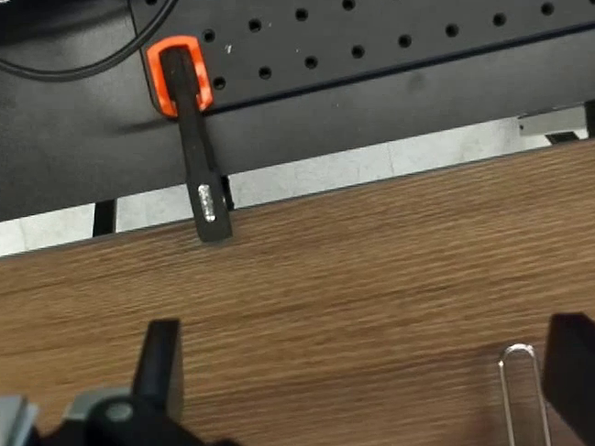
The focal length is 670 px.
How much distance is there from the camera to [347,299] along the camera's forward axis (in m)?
0.391

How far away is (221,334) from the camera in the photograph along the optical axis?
39.0 cm

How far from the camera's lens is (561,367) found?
15.8 centimetres

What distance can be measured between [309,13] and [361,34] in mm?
29

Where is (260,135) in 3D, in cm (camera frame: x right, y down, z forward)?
(-2.1, -4.7, 37.1)

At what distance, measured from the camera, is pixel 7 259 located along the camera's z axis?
0.382 m

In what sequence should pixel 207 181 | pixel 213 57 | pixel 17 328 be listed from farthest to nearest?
pixel 17 328, pixel 213 57, pixel 207 181

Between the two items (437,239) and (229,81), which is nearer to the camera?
(229,81)

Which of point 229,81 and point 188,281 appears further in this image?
point 188,281

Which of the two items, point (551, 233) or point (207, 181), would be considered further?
point (551, 233)

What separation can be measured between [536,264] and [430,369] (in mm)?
86

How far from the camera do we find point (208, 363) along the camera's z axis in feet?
1.286

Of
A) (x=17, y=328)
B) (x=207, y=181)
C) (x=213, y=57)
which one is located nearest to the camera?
(x=207, y=181)

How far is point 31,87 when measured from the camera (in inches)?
14.32

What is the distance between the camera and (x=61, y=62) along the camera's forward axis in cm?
36.3

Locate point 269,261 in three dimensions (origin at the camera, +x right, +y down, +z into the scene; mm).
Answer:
(-17, 22, 386)

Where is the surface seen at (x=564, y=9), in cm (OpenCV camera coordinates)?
(13.7, -11.0, 36.7)

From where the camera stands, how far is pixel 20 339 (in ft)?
1.262

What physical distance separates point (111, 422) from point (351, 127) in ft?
0.937

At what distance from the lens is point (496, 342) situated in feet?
1.309

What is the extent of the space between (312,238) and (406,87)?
0.097 meters

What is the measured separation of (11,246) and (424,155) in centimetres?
80.8

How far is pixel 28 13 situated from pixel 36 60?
0.081 ft
